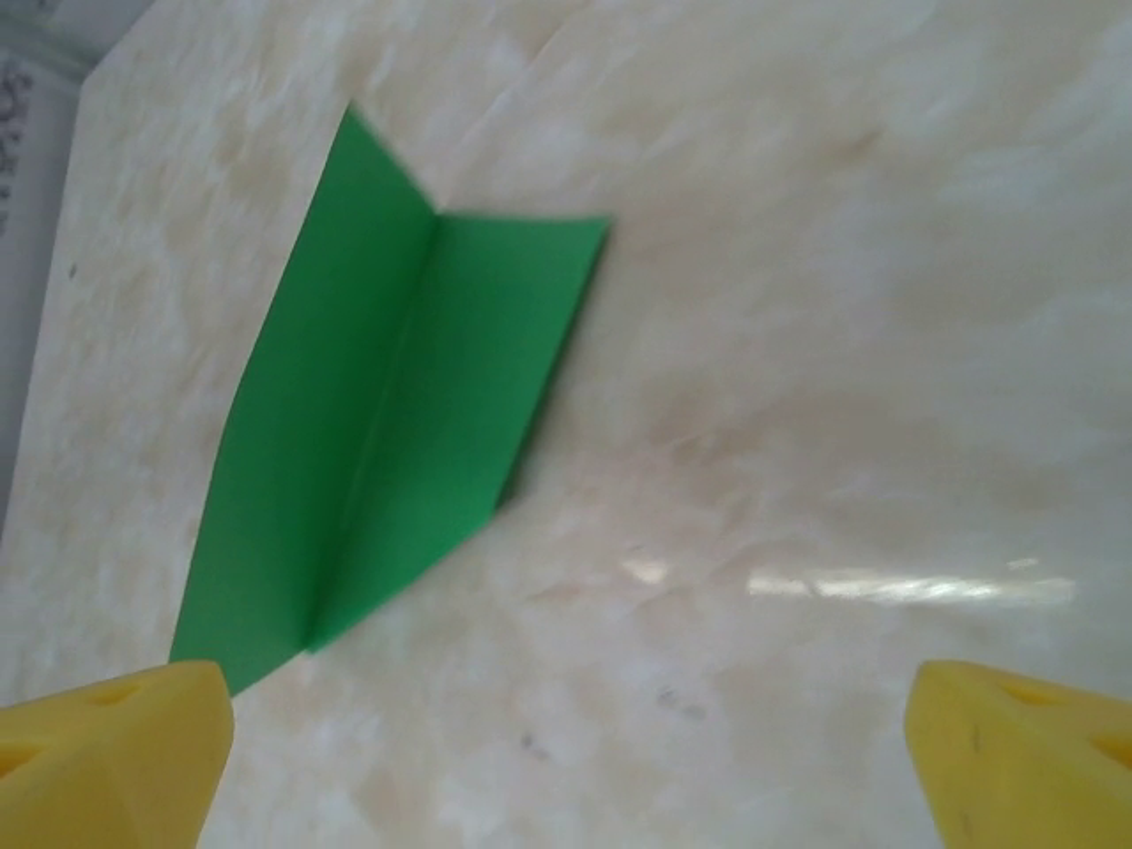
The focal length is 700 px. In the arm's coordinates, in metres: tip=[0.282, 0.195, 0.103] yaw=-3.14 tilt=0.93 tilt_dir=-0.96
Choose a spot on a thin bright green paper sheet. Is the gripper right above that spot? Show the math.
Thin bright green paper sheet: at (414, 331)
Going straight down, the gripper lands at: (804, 663)
Error right in the image ≈ -0.140 m
Error up in the image ≈ 0.120 m
Image right, in the arm's axes = (cos(yaw), sin(yaw)) = (cos(-3.14), sin(-3.14)) = (-1.000, -0.002)
Image up, in the arm's axes = (-sin(yaw), cos(yaw)) = (0.002, -1.000)
Move = error right · image right + error up · image up = -0.140 · (-1.000, -0.002) + 0.120 · (0.002, -1.000) = (0.140, -0.120) m
New position = tip + move = (0.282, 0.195) + (0.140, -0.120) = (0.422, 0.075) m
Distance to move = √(0.140² + (-0.120)²) = 0.184 m
Lined up (within 0.02 m)? 0.184 ≥ 0.02, so no
